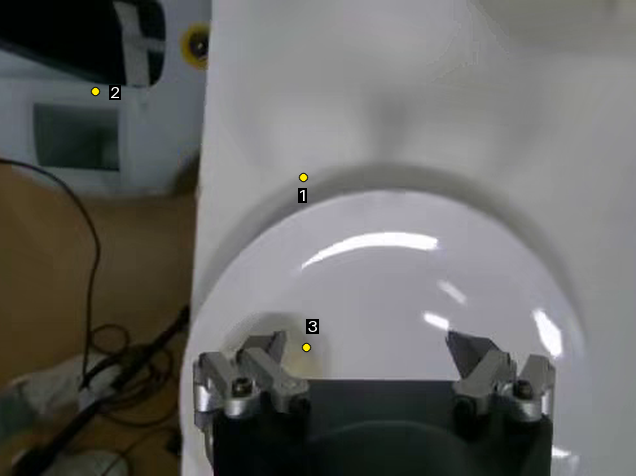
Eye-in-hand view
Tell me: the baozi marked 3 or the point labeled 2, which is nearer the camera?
the baozi marked 3
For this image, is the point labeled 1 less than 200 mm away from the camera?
no
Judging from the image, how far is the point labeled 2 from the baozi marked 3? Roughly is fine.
roughly 755 mm
